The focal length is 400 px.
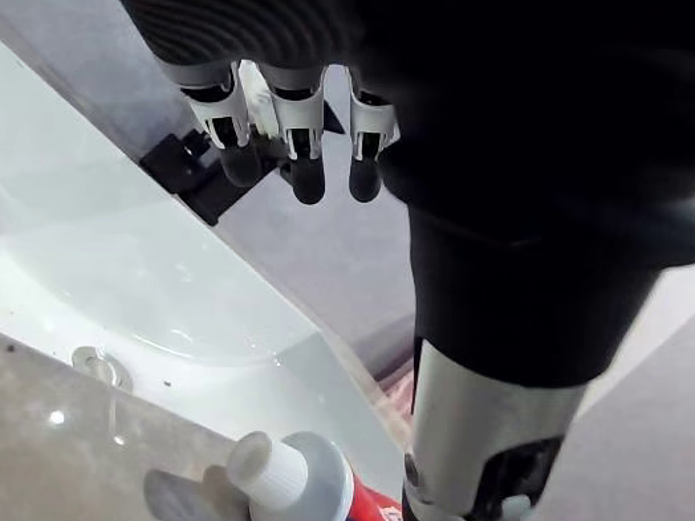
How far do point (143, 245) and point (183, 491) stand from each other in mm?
309

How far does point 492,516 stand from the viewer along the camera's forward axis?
8.0 centimetres

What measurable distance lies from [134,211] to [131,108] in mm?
131

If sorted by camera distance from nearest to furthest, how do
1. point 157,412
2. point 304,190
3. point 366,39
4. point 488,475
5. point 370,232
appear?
point 366,39 → point 488,475 → point 157,412 → point 304,190 → point 370,232

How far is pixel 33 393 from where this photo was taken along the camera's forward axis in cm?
11.2

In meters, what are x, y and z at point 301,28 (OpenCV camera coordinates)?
(-0.007, -0.035, 0.060)

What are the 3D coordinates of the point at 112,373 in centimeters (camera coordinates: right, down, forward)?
(-19.8, 9.5, 35.5)

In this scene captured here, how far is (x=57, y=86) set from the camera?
386 mm

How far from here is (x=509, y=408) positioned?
0.063 m

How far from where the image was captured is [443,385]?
0.226 feet

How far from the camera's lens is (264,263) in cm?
56.4

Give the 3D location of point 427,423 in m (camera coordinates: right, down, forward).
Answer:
(0.015, 0.031, 0.076)

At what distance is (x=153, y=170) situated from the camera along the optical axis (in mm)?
410

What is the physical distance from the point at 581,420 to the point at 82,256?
1.179 metres

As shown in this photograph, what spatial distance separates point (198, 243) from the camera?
40.7 centimetres

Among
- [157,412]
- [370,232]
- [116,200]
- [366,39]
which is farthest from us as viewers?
[370,232]

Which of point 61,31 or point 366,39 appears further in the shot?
point 61,31

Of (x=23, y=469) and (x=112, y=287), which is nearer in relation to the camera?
(x=23, y=469)

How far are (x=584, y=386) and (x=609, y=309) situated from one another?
0.69 inches

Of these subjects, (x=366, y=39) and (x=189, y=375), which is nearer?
(x=366, y=39)

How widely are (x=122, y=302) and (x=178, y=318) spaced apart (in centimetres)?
5.3

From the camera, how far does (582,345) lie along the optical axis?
2.15 inches

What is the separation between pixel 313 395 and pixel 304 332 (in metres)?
0.082
